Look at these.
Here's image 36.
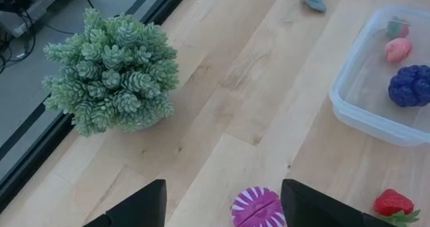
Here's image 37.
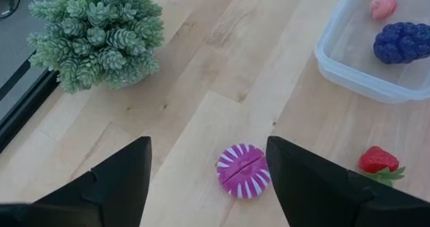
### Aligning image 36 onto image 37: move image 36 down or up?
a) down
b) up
b) up

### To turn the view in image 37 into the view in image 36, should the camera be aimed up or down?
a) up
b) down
a) up

